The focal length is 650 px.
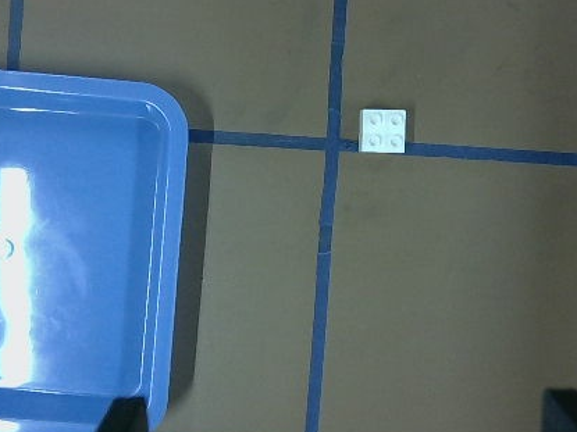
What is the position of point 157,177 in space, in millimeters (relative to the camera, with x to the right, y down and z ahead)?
(-99, -30, 489)

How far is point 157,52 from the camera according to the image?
48.2 cm

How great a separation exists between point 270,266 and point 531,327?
0.210 meters

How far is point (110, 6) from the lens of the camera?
1.566 ft

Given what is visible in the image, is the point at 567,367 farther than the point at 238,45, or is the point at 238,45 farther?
the point at 567,367

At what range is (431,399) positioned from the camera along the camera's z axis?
1.692 ft

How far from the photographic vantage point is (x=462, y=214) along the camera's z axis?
0.499 meters

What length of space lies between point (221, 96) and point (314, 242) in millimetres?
133

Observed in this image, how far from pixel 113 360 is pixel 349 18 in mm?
319

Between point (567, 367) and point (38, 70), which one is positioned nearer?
point (38, 70)

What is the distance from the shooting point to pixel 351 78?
48.6 centimetres

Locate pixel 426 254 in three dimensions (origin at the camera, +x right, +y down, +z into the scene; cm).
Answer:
(10.7, 3.0, 50.3)

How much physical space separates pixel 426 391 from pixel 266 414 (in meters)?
0.127

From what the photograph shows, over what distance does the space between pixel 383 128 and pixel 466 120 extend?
2.74 inches

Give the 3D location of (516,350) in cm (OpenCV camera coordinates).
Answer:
(17.9, 10.6, 51.2)

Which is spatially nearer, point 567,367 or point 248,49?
point 248,49

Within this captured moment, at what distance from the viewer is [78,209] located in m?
0.493

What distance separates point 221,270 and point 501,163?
0.756 feet

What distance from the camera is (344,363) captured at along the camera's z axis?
0.511m

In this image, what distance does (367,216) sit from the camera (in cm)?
49.9

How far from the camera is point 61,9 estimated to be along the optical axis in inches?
18.79
